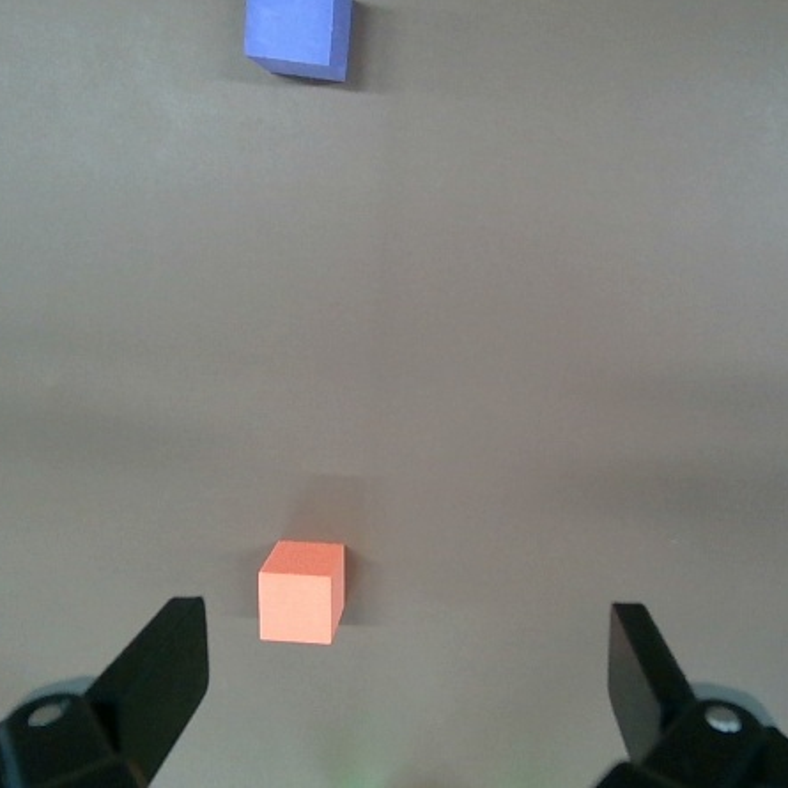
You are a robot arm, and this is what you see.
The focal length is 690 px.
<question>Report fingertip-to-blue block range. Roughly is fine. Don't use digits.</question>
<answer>Seventeen inches</answer>
